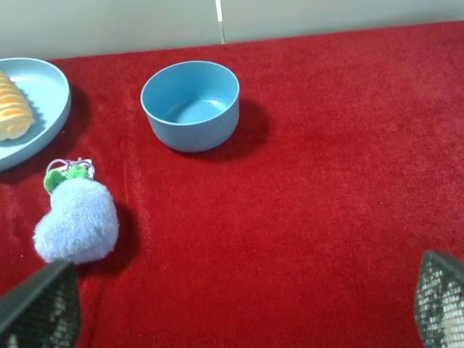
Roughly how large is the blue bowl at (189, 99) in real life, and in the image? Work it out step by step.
True span ~ 10.8 cm
Edge pixels: (142, 106), (238, 106)
Span in pixels = 238 - 142 = 96 px
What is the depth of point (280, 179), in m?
0.487
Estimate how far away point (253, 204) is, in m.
0.466
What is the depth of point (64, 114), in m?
0.556
